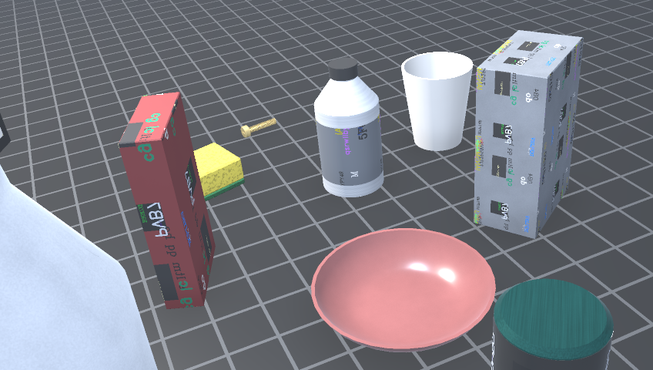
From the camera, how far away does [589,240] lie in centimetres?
63.9

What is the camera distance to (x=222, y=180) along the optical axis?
76.6 cm

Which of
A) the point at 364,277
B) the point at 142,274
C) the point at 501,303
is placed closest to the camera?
the point at 501,303

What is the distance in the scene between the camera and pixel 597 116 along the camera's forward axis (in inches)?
33.11

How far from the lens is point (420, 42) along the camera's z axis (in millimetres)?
1108

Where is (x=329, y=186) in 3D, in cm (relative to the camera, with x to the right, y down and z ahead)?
(0.3, 0.2, 74.8)

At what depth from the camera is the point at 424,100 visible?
76.8 cm

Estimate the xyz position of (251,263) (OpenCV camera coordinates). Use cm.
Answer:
(-7.2, 7.5, 66.0)

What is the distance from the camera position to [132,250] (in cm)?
69.7

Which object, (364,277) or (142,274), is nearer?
(364,277)

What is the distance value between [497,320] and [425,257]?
0.732ft

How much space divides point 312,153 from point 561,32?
1.664ft

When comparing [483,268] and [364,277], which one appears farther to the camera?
[364,277]

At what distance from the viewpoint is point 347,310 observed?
0.580 meters

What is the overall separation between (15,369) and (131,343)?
47 mm

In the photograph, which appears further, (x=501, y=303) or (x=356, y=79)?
(x=356, y=79)

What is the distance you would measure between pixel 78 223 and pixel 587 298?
55.1 cm

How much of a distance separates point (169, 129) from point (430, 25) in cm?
72.8

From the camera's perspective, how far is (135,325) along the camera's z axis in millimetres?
274

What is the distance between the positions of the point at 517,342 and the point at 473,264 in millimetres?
210

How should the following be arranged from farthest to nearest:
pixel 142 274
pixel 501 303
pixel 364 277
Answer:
1. pixel 142 274
2. pixel 364 277
3. pixel 501 303

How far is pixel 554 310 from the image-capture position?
1.295 ft

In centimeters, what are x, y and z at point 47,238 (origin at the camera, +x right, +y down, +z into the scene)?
(-10.0, 1.9, 24.5)
